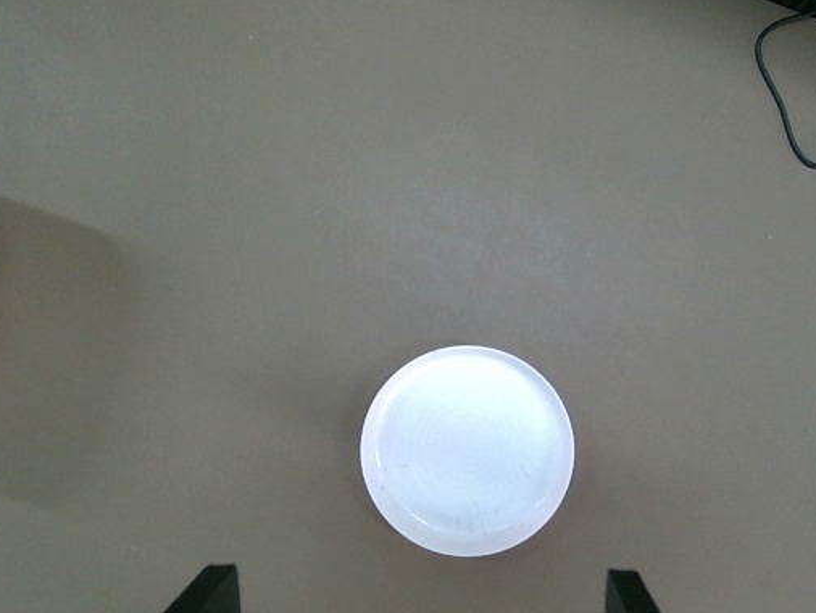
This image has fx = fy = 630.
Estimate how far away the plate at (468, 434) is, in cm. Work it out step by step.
Actual size ≈ 18.5 cm
Opposite edges: (362, 450), (573, 450)
Size in pixels = 573 - 362 = 211 px
Distance from the camera = focal length * actual size / size in pixels = 630 * 18.5 / 211 = 55.2 cm
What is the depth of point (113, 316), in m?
0.559
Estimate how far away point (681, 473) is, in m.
0.559
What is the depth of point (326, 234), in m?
0.553
